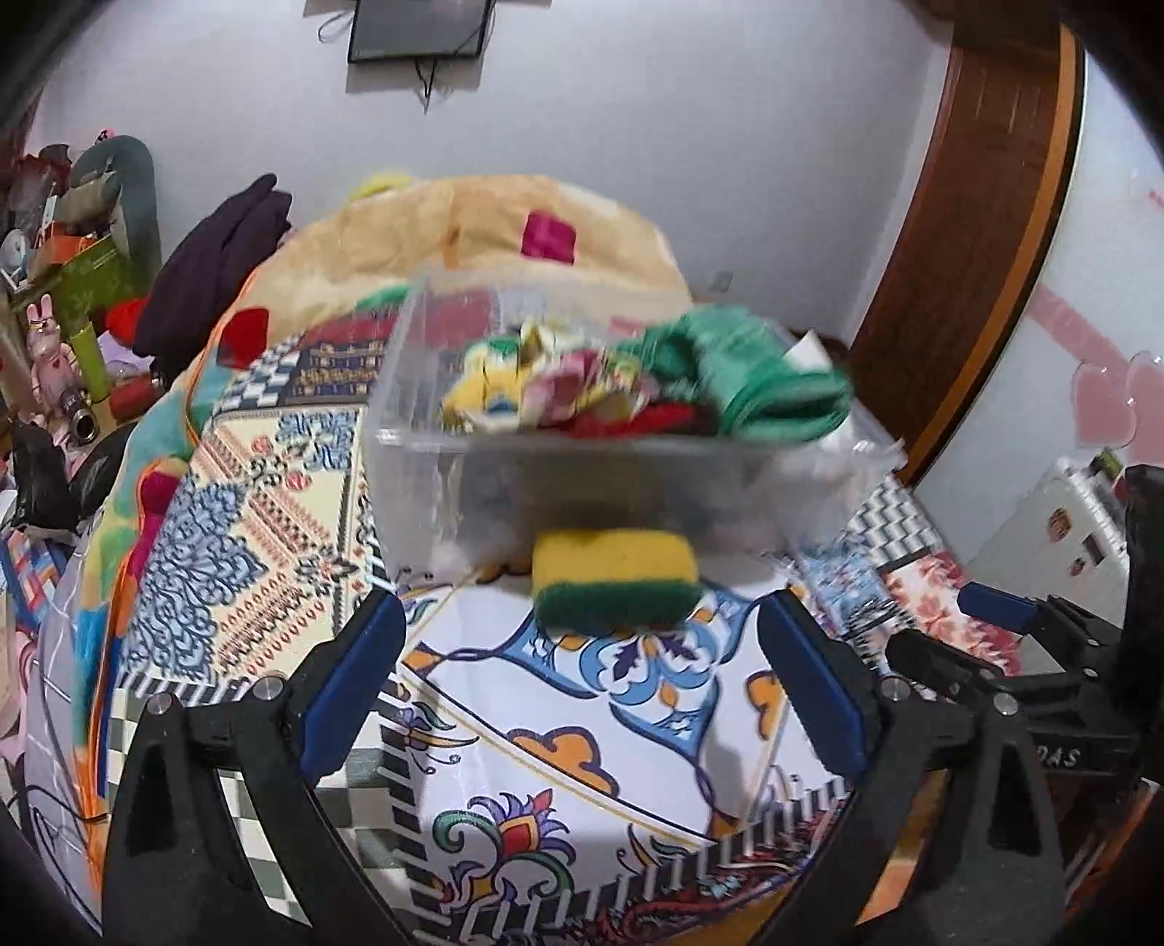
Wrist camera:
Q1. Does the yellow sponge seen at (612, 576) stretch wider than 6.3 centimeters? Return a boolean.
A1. false

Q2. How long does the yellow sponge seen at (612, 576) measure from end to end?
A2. Roughly 6.1 centimeters.

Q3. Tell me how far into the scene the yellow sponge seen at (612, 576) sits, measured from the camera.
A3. It's 15.6 centimeters away.

